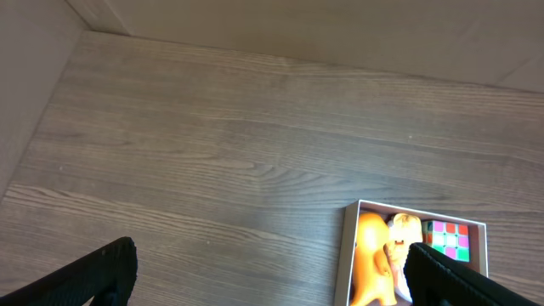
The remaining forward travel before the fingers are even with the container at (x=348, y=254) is 24.6 centimetres.
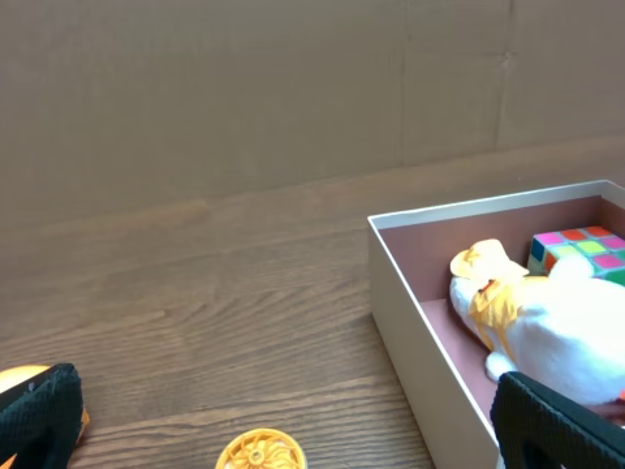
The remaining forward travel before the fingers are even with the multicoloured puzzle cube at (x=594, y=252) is 19.3 centimetres.
